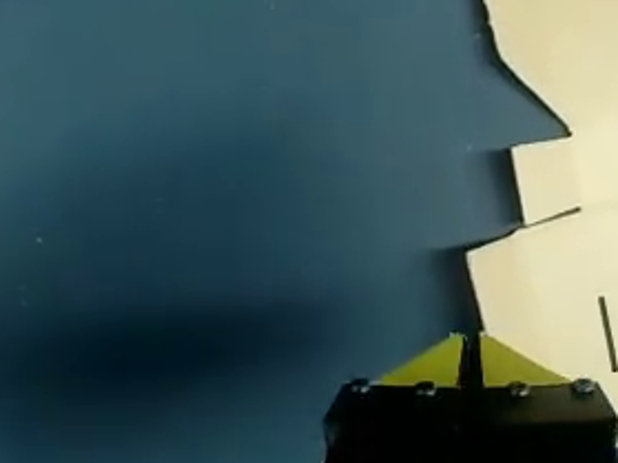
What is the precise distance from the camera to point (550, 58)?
0.205 meters

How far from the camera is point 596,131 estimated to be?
0.677 ft

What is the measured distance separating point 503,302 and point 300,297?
0.088 metres

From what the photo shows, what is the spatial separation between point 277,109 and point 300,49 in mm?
29

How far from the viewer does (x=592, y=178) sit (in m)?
0.205

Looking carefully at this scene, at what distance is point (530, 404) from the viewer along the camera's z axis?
0.228 ft

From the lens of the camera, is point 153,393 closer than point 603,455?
No

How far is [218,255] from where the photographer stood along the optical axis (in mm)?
189

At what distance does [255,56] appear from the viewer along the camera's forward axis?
0.193 meters

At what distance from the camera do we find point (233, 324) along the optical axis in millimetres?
189

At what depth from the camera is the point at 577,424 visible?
0.063 meters

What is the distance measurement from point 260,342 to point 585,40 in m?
0.228

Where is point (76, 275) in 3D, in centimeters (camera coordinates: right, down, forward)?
(-10.3, 2.1, 18.4)

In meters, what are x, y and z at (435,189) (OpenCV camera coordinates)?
(0.055, -0.018, 0.198)

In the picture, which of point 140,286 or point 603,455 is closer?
point 603,455

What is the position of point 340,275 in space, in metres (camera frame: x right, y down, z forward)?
(0.012, 0.018, 0.193)

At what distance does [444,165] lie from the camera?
198 millimetres

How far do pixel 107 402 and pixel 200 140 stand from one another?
0.392 ft

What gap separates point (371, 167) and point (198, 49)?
0.304ft

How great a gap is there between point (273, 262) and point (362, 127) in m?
0.068

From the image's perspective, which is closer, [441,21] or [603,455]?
[603,455]
